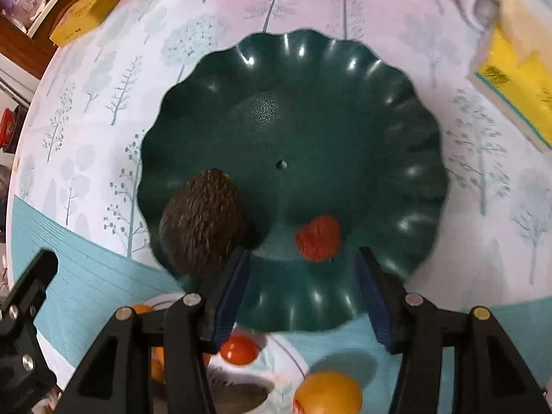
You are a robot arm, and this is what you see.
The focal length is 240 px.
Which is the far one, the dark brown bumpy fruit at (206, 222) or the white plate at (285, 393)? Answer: Measured from the camera, the farther of the dark brown bumpy fruit at (206, 222) and the white plate at (285, 393) is the white plate.
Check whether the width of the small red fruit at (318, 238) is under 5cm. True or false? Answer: True
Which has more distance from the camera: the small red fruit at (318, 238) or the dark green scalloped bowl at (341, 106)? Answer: Of the dark green scalloped bowl at (341, 106) and the small red fruit at (318, 238), the one farther from the camera is the dark green scalloped bowl.
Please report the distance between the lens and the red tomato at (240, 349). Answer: Seen from the camera, the red tomato at (240, 349) lies at a depth of 15.0cm.
